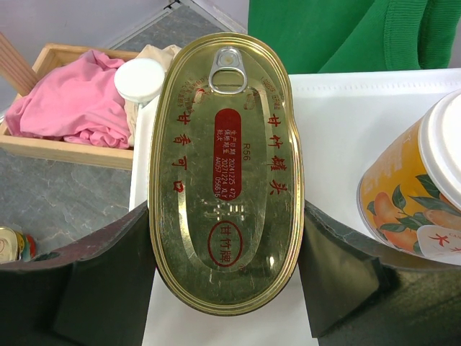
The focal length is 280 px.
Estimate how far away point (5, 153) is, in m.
0.526
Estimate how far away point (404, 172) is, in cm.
12.7
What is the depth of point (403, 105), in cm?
19.9
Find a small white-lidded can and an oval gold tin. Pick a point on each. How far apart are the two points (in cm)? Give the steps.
Small white-lidded can: pixel (418, 187), depth ≈ 12.0 cm
Oval gold tin: pixel (225, 173), depth ≈ 13.0 cm
Offset in the image plane ≈ 8.4 cm
Depth offset = 13.0 − 12.0 = 1.0 cm
Total distance = √(offset in the image plane² + depth offset²) = √(8.4² + 1.0²) = 8.5 cm
